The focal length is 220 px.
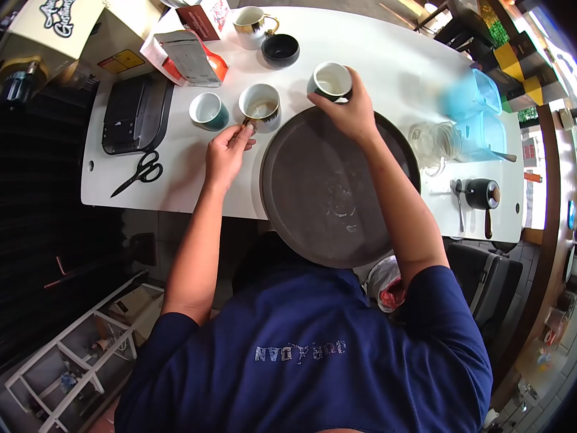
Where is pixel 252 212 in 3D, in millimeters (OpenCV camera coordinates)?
(-77, -7, 464)

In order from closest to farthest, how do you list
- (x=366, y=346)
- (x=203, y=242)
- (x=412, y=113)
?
(x=366, y=346)
(x=203, y=242)
(x=412, y=113)

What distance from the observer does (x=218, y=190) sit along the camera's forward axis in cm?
35.6

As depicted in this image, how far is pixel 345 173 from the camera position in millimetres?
446

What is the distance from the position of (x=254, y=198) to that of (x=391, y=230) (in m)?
0.277

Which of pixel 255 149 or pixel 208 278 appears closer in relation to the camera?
pixel 208 278

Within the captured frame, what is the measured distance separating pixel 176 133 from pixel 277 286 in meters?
0.412

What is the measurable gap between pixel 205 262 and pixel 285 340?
0.662ft

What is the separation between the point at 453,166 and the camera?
462mm

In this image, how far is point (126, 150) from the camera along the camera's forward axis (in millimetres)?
427

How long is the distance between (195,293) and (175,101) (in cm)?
44.8

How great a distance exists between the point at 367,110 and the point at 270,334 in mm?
350

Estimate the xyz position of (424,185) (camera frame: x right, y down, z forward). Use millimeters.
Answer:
(333, -77, 466)

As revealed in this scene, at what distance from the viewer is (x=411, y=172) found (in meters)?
0.441

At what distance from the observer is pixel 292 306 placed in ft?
0.895

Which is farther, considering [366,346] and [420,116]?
[420,116]

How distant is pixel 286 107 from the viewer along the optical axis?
44.4cm

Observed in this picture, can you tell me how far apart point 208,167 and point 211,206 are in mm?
69

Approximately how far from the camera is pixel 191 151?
0.454 meters

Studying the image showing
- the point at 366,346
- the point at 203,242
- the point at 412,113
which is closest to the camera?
the point at 366,346

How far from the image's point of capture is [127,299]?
3.499 ft

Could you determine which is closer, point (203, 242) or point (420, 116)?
point (203, 242)

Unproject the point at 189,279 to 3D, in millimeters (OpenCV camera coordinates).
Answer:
(-158, 101, 322)
